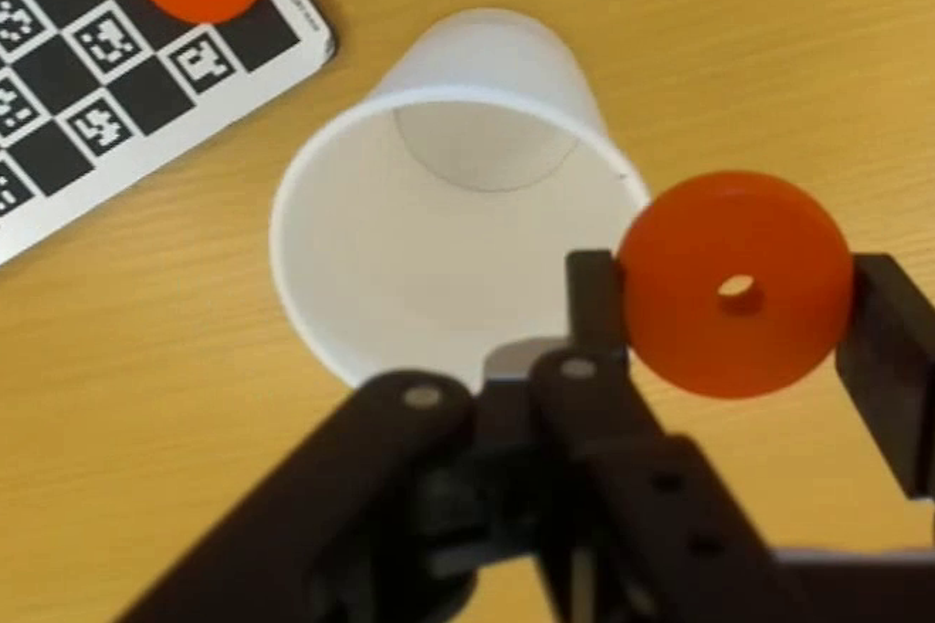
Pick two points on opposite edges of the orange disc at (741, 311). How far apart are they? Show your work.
Actual span ≈ 3.6 cm
Edges: (727, 172), (750, 398)
Span in the image = √((750 - 727)² + (398 - 172)²) = 227 px
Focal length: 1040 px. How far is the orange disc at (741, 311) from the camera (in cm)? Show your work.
Depth = focal length · actual span / span in the image = 1040 · 3.6 / 227 = 16.5 cm
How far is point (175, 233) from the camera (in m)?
0.355
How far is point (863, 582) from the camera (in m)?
0.093
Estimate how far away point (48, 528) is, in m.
0.412
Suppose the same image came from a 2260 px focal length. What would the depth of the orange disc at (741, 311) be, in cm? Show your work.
Depth = focal length · actual span / span in the image = 2260 · 3.6 / 227 = 35.8 cm
